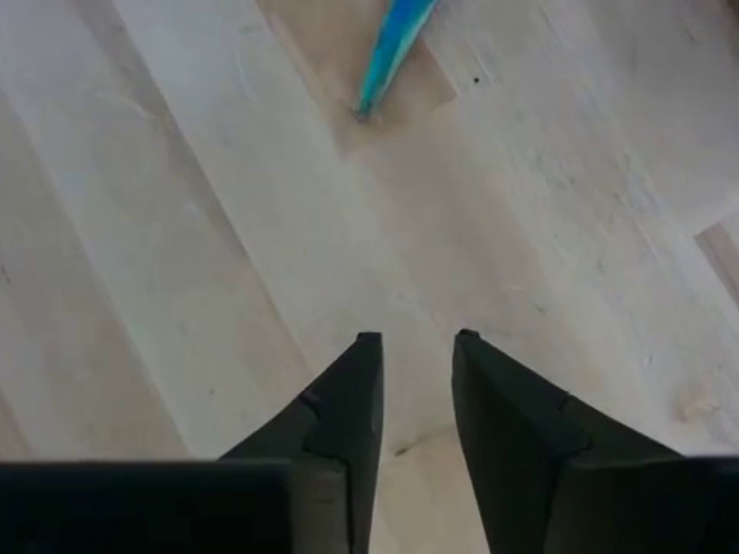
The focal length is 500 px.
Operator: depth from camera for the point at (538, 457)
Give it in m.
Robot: 0.06 m.
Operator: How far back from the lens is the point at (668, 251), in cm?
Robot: 16 cm.
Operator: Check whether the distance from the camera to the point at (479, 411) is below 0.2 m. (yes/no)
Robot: Yes.
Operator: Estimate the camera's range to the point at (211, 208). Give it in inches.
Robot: 7 in.
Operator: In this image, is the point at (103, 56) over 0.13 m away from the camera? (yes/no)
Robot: Yes.
